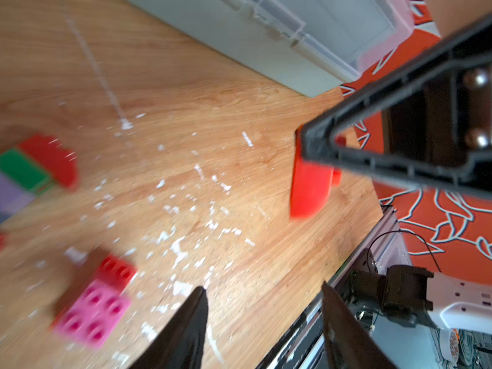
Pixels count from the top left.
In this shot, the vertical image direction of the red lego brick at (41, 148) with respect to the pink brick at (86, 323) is up.
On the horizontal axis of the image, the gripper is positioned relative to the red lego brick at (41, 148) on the right.
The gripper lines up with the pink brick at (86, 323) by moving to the left.
